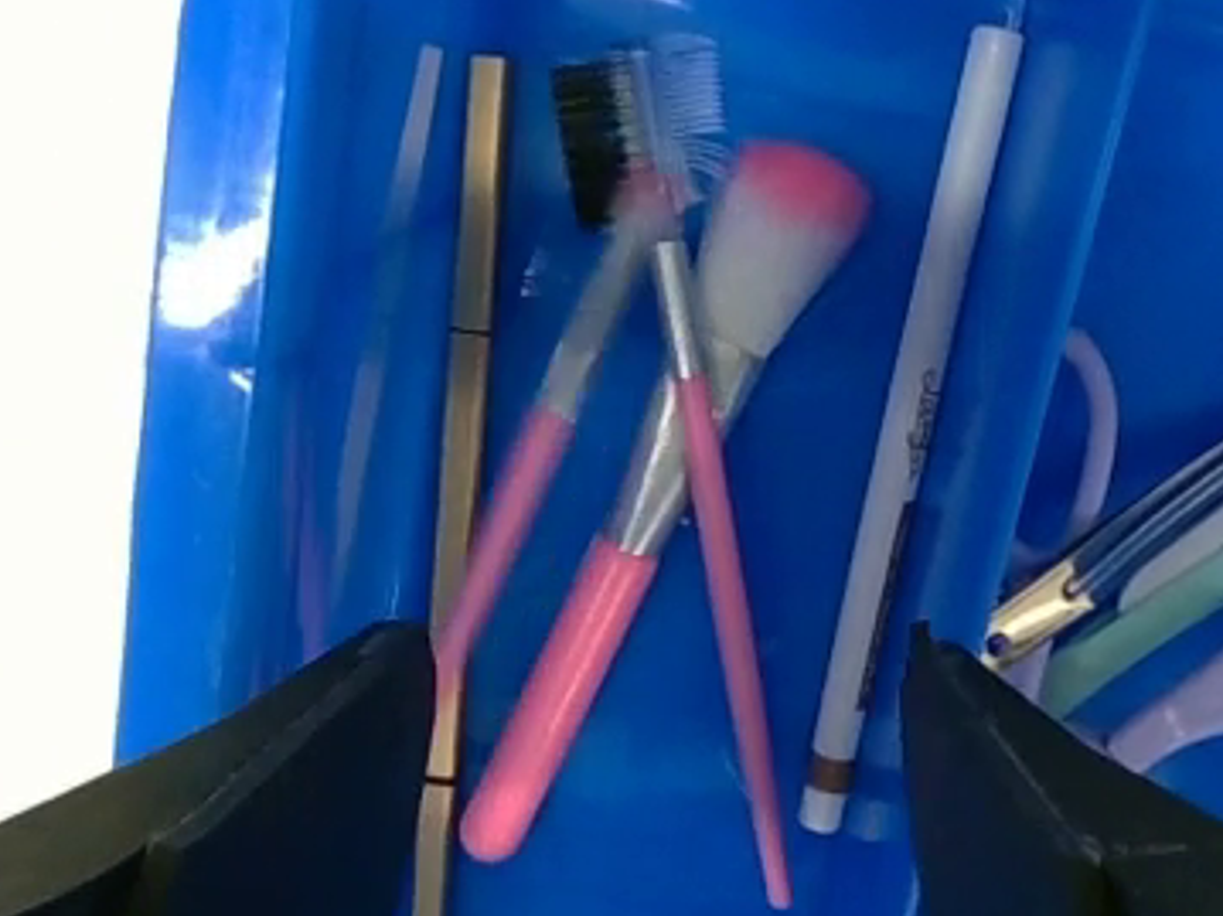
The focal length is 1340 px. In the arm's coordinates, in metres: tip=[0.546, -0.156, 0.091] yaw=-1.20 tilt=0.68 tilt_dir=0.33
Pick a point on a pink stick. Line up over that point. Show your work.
Pink stick: at (706, 475)
Going straight down, the gripper lands at: (663, 538)
Gap right in the image ≈ 0.006 m
Gap up in the image ≈ 0.010 m
Image right, in the arm's axes = (cos(yaw), sin(yaw)) = (cos(-1.20), sin(-1.20)) = (0.362, -0.932)
Image up, in the arm's axes = (-sin(yaw), cos(yaw)) = (0.932, 0.362)
Move = gap right × image right + gap up × image up = 0.006 × (0.362, -0.932) + 0.010 × (0.932, 0.362) = (0.011, -0.002) m
New position = tip + move = (0.546, -0.156) + (0.011, -0.002) = (0.557, -0.158) m
Distance to move = √(0.011² + (-0.002)²) = 0.011 m
Lined up before the move (within 0.02 m)? 0.011 < 0.02, so yes
